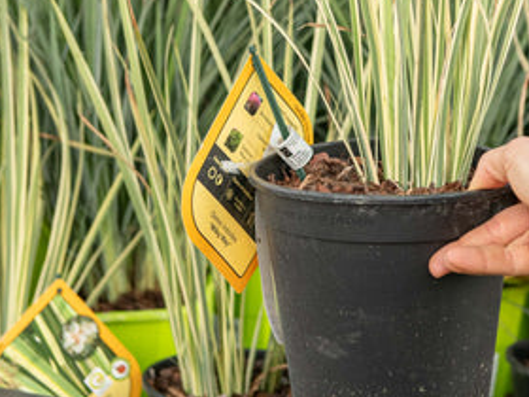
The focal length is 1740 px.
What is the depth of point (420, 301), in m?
1.083
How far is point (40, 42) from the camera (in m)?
1.510
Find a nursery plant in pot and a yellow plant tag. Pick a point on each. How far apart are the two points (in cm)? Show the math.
Nursery plant in pot: at (172, 148), depth ~ 133.8 cm
Yellow plant tag: at (227, 167), depth ~ 116.2 cm
Difference across the image ~ 5.6 cm
Depth difference = 133.8 - 116.2 = 17.6 cm
Straight-line distance = sqrt(difference across the image**2 + depth difference**2) = sqrt(5.6**2 + 17.6**2) = 18.5 cm
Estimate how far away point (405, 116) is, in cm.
112.8
